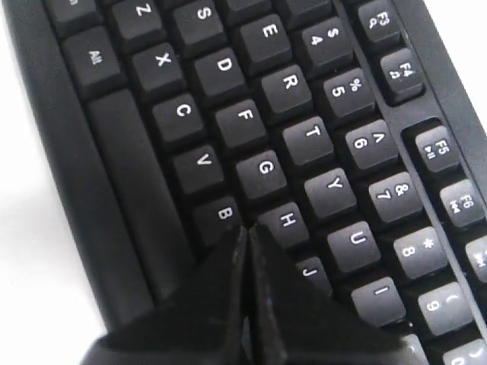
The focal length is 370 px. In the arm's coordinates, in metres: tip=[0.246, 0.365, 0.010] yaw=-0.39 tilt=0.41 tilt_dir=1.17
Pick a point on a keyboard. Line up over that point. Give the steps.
Keyboard: at (316, 121)
Going straight down, the gripper lands at: (247, 268)
Gap right in the picture ~ 0.023 m
Gap up in the picture ~ 0.051 m
Picture right, in the arm's axes = (cos(yaw), sin(yaw)) = (cos(-0.39), sin(-0.39)) = (0.925, -0.380)
Picture up, in the arm's axes = (-sin(yaw), cos(yaw)) = (0.380, 0.925)
Move = gap right * picture right + gap up * picture up = 0.023 * (0.925, -0.380) + 0.051 * (0.380, 0.925) = (0.041, 0.038) m
New position = tip + move = (0.246, 0.365) + (0.041, 0.038) = (0.287, 0.403) m
Length of the move = sqrt(0.041**2 + 0.038**2) = 0.056 m
Lined up already (within 0.02 m)? 0.056 >= 0.02, so no
